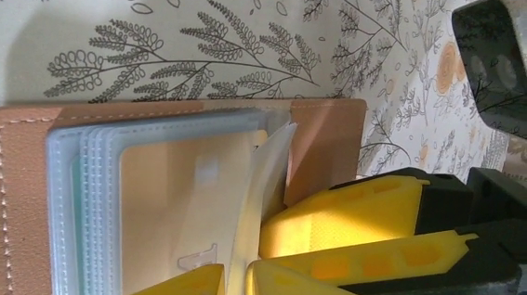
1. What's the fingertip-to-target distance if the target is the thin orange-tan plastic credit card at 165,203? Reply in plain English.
I'd put it at 2.8 centimeters.
